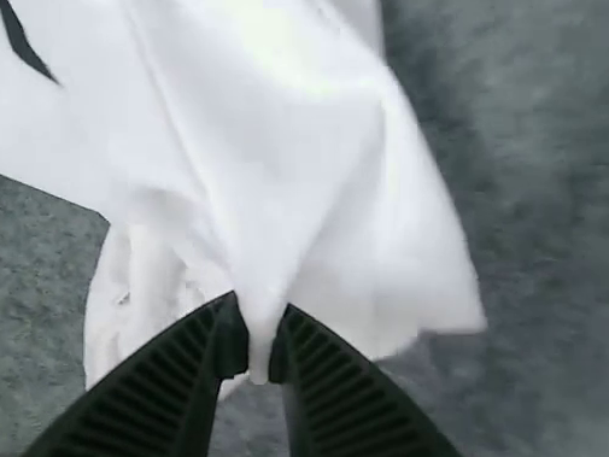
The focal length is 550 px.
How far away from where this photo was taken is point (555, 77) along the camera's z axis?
0.200 meters

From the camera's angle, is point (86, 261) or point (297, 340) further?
point (86, 261)

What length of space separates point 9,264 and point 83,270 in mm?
27

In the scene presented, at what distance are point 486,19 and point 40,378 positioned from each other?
220 millimetres

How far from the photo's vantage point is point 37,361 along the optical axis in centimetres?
22.1

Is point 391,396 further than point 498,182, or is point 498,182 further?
point 498,182

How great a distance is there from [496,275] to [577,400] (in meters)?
0.085

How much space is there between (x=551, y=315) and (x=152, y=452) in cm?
20.6

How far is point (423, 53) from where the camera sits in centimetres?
19.1

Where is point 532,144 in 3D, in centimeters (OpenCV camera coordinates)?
(8.5, -3.2, 21.0)

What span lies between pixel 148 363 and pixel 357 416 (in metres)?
0.039

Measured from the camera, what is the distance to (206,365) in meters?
0.106

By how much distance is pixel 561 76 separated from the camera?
0.658 feet

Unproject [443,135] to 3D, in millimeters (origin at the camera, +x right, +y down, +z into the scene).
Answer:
(51, -34, 204)

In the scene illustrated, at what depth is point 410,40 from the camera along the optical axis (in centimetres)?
18.9

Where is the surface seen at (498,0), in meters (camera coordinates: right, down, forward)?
(0.065, -0.077, 0.187)

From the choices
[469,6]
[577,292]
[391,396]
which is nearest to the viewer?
[391,396]

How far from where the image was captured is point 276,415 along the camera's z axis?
0.247 meters

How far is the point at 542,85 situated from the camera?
0.660 ft

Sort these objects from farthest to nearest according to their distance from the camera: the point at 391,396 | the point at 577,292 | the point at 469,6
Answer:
the point at 577,292 > the point at 469,6 > the point at 391,396

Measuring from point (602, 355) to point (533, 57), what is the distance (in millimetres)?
142

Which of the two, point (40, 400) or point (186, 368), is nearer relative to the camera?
point (186, 368)

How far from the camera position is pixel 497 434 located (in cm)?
26.8
